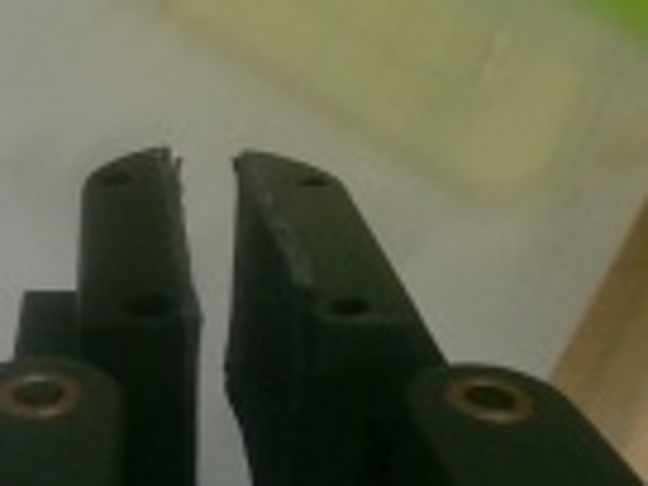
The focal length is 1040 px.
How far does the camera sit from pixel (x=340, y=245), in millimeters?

96 mm

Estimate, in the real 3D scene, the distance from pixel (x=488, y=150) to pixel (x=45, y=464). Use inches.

4.3 in

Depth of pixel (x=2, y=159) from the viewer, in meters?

0.129 m

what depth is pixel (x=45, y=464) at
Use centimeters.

6.7 cm

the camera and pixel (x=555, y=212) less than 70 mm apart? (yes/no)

no

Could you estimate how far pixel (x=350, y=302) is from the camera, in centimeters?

8.7 cm

